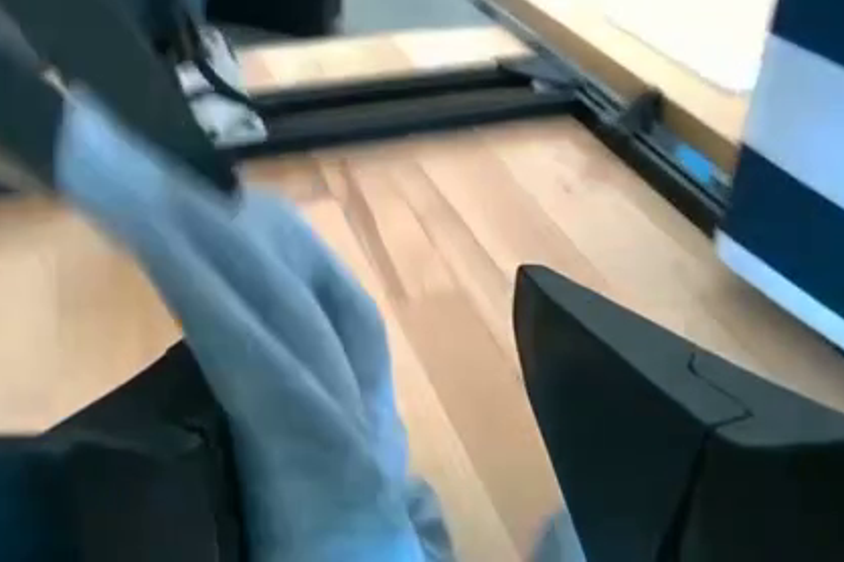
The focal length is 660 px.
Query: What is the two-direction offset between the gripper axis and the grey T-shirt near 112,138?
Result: 0.034m to the left and 0.037m up
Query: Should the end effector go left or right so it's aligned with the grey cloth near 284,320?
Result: left
